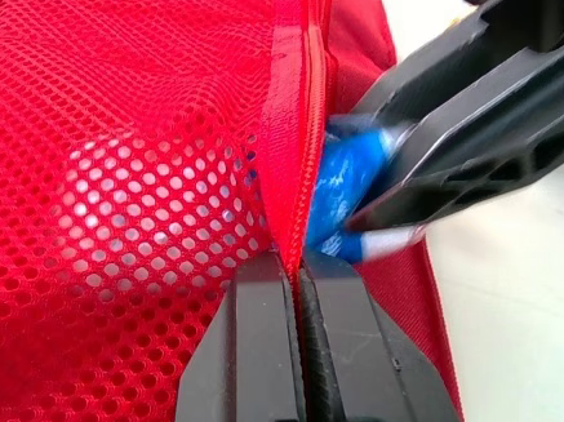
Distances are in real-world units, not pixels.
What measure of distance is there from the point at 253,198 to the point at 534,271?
4.22 inches

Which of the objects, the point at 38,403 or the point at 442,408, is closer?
the point at 442,408

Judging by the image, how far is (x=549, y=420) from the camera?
0.452 ft

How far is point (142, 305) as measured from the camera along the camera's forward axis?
0.099 m

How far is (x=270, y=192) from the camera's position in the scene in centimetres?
10.3

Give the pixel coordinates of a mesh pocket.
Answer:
(83, 163)

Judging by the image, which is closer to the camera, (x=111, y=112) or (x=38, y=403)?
(x=38, y=403)

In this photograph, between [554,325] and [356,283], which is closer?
[356,283]

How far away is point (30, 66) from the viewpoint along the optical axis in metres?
0.137

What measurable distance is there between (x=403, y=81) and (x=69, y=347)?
94 mm

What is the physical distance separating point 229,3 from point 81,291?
0.394ft

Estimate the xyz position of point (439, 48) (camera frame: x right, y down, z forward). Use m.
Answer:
(0.038, -0.039, 0.126)

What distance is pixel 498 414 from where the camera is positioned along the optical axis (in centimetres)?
13.5

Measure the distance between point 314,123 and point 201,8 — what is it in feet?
0.305

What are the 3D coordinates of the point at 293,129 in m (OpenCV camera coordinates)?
(0.002, -0.017, 0.106)

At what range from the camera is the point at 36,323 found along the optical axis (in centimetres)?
9.3

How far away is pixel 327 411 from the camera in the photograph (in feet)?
0.200

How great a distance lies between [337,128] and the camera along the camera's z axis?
0.400ft
